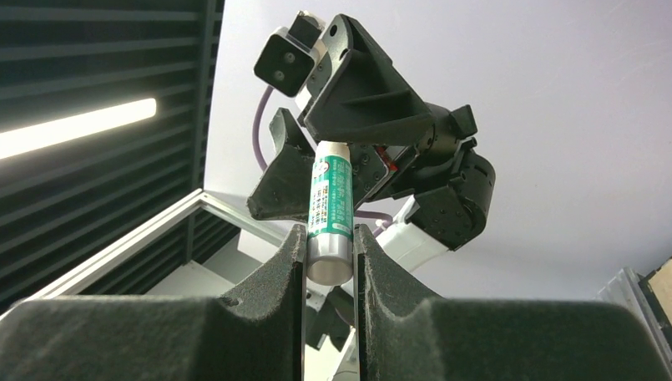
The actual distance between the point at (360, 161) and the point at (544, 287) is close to 27.1 inches.
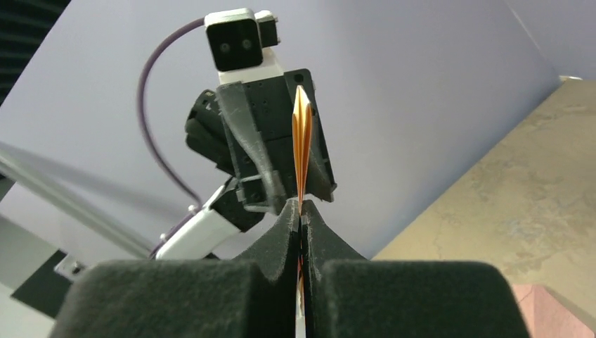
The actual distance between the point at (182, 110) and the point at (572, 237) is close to 30.9 inches.
